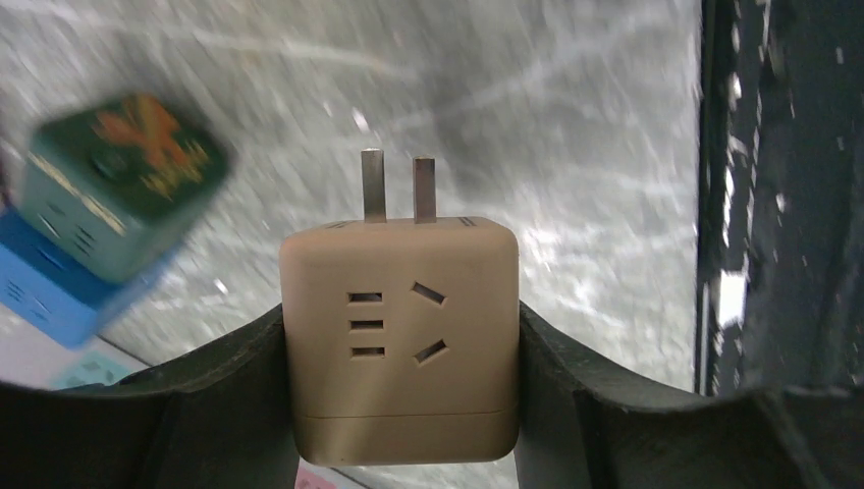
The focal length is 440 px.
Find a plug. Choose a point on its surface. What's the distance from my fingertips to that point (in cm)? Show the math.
Where the fingertips would meet: at (412, 299), depth ≈ 14.9 cm
Plug: at (124, 170), depth ≈ 17.3 cm
Ahead = object depth - fingertip depth = 17.3 - 14.9 = 2.4 cm
Right of the fingertips ≈ -11.5 cm
Down from the fingertips ≈ -4.8 cm
Total distance = sqrt(ahead^2 + right^2 + down^2) = sqrt(2.4^2 + (-11.5)^2 + (-4.8)^2) = 12.7 cm
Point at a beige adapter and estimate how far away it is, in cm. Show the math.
Position in the image: (400, 285)
Edge pixels: (283, 310), (518, 303)
Apparent span = sqrt((518 - 283)^2 + (310 - 303)^2) = 235 px
Actual span ≈ 5.5 cm
Distance = focal length * actual span / apparent span = 440 * 5.5 / 235 = 10.3 cm
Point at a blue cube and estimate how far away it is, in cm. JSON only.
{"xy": [55, 294], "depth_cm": 19.6}
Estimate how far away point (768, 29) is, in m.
0.146
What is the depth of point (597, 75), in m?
0.166
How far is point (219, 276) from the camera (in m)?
0.260
